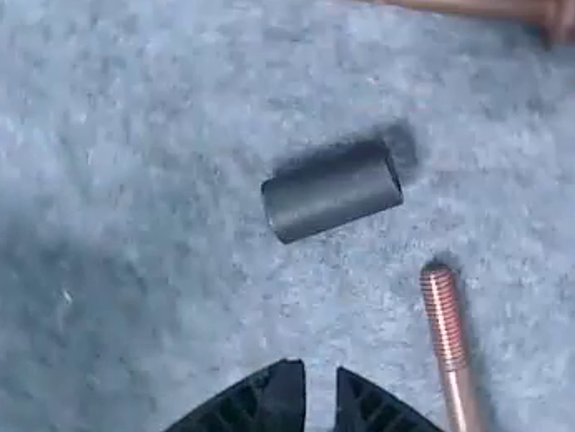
### Determine whether the surface at <407, 421> or the surface at <12, 163> is closer to the camera.
surface at <407, 421>

### Determine whether the surface at <562, 27> or the surface at <444, 318> is closer to the camera.
surface at <562, 27>

### Range to the surface at <39, 42>? In centimetres, please. Digits only.
20.8

### What depth does the camera see the surface at <535, 112> at? In centimetres, please. Digits only.
19.3

### What is the distance between the camera and the surface at <108, 70>? In centimetres, please. Digits only.
20.7

### How long would a straight line from the surface at <562, 27> to the surface at <407, 421> be? In centimetres, please. Digits only.
10.8

### Estimate, in the real 3D scene, the distance from the surface at <444, 318> to the surface at <39, 42>. In centimetres, please. Digits only.
13.0

### How far is the surface at <12, 163> from the surface at <108, 70>? In centimetres, please. Digits only.
3.9

